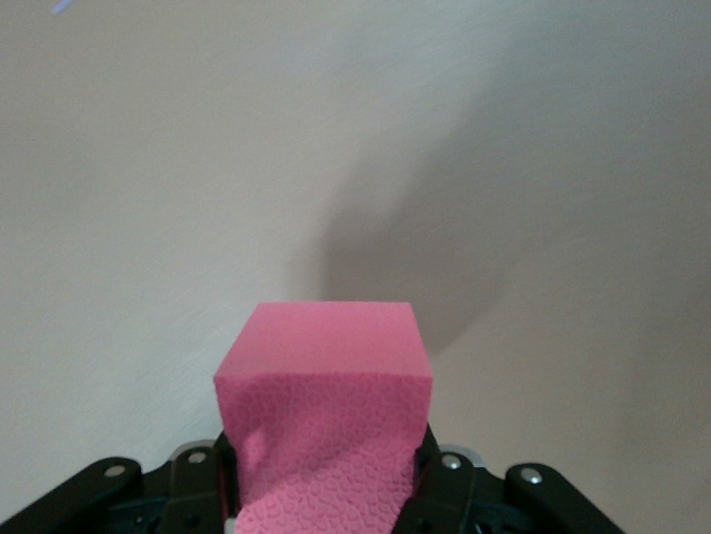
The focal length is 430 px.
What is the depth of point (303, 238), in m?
0.213
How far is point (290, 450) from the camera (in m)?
0.126
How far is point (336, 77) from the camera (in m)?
0.200
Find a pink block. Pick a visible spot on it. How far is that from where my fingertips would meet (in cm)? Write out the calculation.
Where the fingertips would meet: at (332, 434), depth: about 16.4 cm
Pink block: at (324, 383), depth: about 12.0 cm
Ahead = object depth - fingertip depth = 12.0 - 16.4 = -4.4 cm
Right of the fingertips: about 0.1 cm
Down from the fingertips: about -3.1 cm
Distance = sqrt(ahead^2 + right^2 + down^2) = sqrt((-4.4)^2 + 0.1^2 + (-3.1)^2) = 5.4 cm
